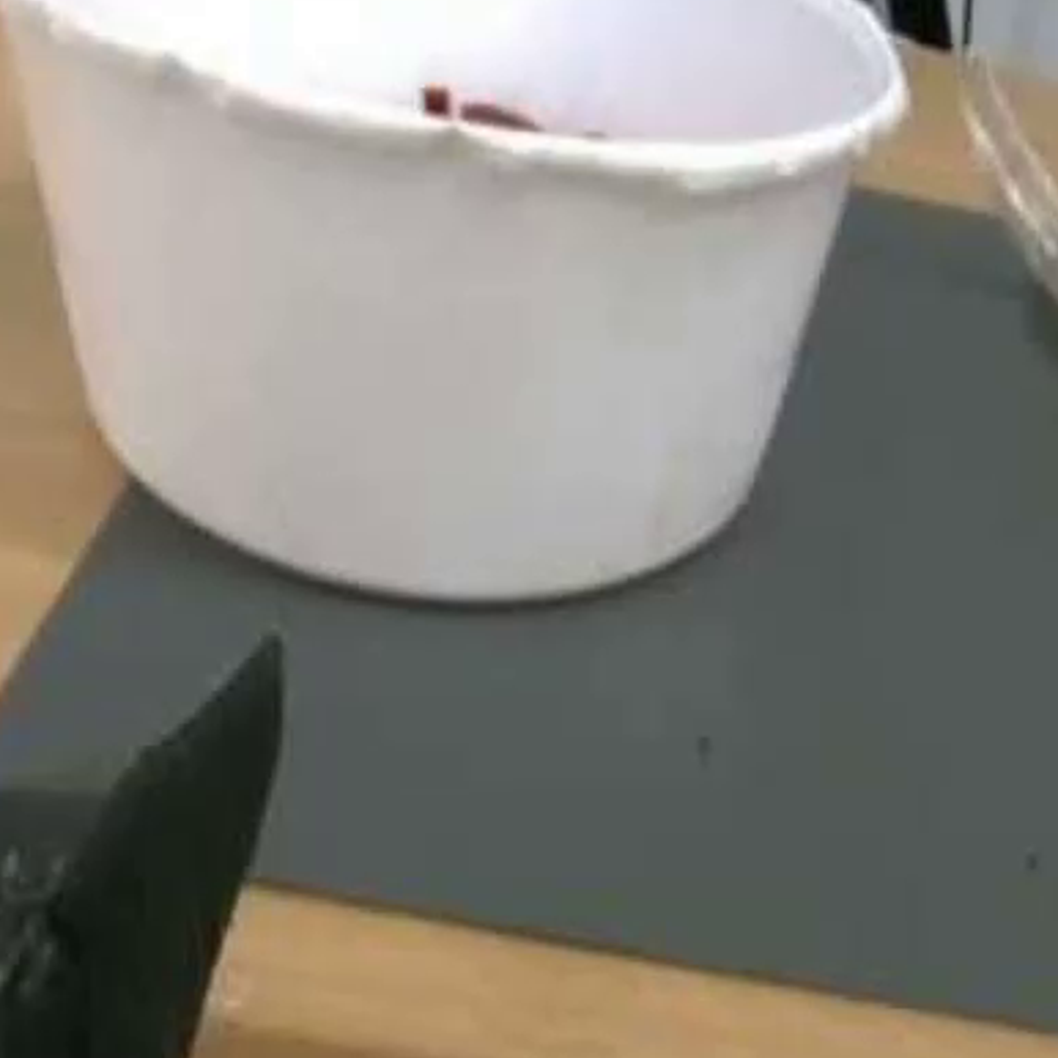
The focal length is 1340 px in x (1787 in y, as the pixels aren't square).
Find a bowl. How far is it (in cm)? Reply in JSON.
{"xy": [428, 201], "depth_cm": 26.4}
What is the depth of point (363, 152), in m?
0.26
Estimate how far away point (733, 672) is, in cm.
32.4
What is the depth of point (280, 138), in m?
0.26
